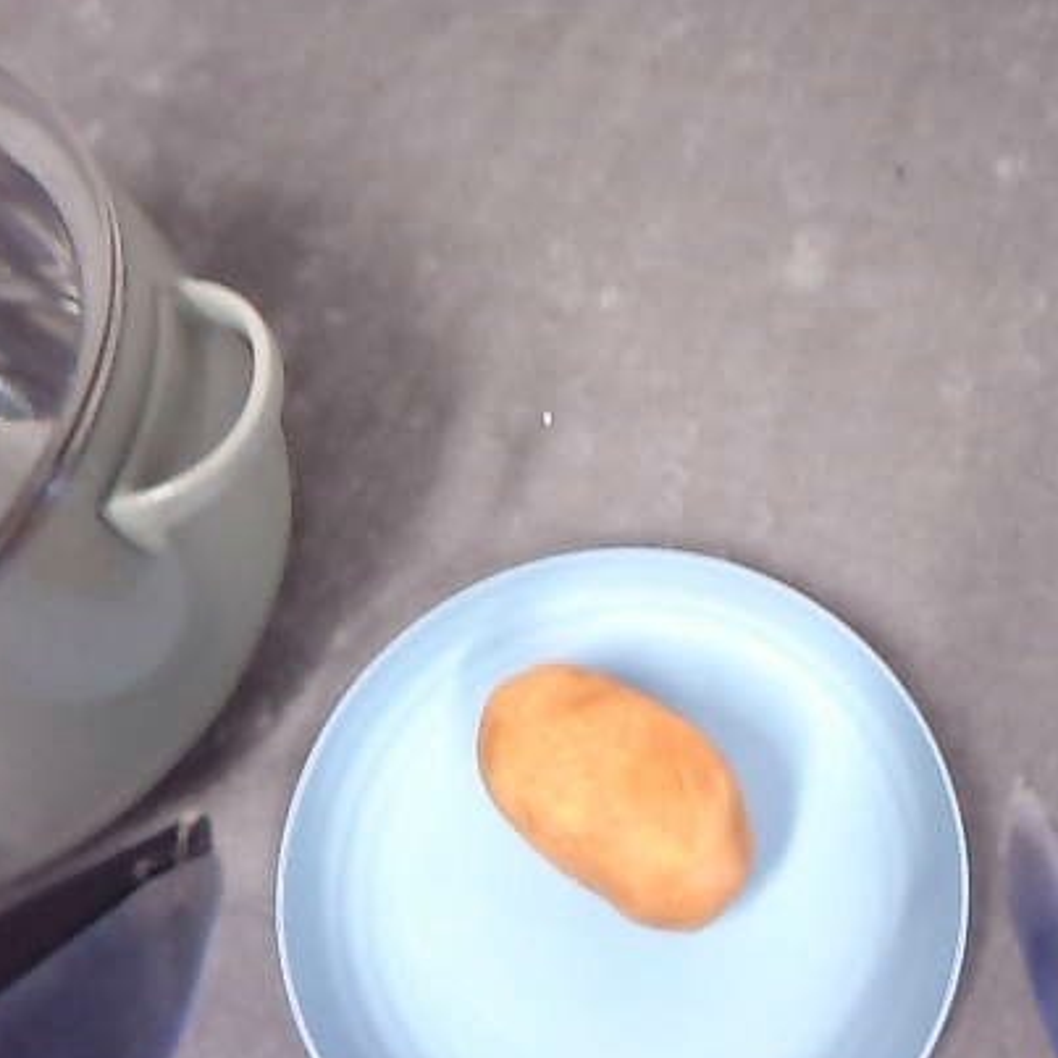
**How long does the orange-brown potato @ (613, 786) measure from end to end, in mm?**
87 millimeters.

**What's nearer the camera in this picture, the orange-brown potato @ (613, 786) or the pot @ (6, 360)?**
The orange-brown potato.

**Let's figure out how wide the orange-brown potato @ (613, 786) is. I need it in mm.**
53 millimeters.

